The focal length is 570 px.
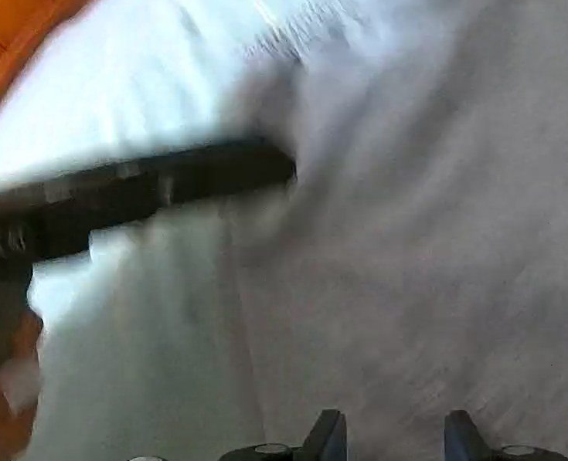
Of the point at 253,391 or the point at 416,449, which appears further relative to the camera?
the point at 253,391

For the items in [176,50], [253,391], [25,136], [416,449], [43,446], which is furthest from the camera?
[25,136]

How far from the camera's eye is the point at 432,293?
0.17 meters

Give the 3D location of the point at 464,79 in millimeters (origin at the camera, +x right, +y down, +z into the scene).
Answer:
(68, -60, 212)

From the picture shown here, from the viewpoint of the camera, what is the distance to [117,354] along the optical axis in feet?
0.89

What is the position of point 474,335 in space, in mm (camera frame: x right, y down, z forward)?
(53, 29, 154)

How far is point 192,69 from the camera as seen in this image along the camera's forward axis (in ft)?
1.36

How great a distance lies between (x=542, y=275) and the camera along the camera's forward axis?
0.15 metres

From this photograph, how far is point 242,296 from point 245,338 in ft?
0.07

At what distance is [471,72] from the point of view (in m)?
0.21

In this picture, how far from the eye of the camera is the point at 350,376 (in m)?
0.17

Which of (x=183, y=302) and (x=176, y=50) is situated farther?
(x=176, y=50)

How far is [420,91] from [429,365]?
0.387ft

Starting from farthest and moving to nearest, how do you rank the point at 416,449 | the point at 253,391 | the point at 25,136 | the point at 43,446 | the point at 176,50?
the point at 25,136 > the point at 176,50 > the point at 43,446 > the point at 253,391 > the point at 416,449

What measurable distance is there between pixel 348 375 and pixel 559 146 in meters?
0.10

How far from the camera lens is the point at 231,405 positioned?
0.20 m

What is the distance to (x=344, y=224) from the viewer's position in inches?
8.37

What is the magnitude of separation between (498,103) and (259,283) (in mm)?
113

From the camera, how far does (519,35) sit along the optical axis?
0.21 meters

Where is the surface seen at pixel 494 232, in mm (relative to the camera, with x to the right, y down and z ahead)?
(64, 0, 168)

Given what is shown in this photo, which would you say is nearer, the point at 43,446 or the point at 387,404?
the point at 387,404

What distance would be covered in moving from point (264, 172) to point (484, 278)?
92mm

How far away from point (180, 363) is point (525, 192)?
0.498 feet
